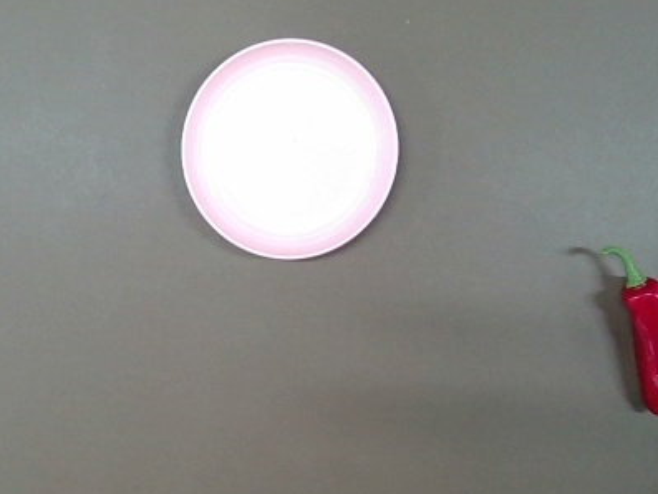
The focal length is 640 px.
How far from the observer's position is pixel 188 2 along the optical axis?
23.93 inches

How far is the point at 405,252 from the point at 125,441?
0.336m

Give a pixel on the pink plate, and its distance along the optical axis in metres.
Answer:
(290, 148), 0.613 metres

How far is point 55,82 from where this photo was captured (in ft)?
1.964

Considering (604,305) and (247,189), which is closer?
(247,189)

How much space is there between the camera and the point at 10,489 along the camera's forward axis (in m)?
0.607

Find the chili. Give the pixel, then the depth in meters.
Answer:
[655,339], 0.623 meters

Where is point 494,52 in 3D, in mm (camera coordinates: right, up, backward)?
(151, 179, -634)

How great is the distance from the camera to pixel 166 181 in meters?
0.611

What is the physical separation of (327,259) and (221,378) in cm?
15.7

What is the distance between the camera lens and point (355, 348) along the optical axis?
63.2cm

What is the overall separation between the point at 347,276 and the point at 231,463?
22.1cm

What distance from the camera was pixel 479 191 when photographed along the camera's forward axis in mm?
638

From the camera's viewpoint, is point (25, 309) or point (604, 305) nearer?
point (25, 309)

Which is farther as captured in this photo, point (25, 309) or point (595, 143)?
point (595, 143)

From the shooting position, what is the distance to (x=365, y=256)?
2.068 ft

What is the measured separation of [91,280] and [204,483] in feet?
0.764

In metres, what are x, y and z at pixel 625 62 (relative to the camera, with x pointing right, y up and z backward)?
(0.272, 0.169, -0.645)

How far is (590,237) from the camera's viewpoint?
2.129 feet
